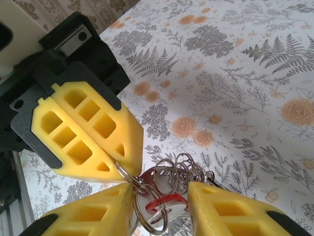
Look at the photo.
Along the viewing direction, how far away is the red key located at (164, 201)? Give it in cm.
~10.8 centimeters
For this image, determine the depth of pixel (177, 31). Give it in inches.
~19.4 inches
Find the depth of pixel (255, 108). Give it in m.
~0.302 meters
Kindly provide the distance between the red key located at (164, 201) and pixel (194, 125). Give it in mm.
~229 millimeters
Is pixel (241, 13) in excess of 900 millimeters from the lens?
no
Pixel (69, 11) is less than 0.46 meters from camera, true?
no
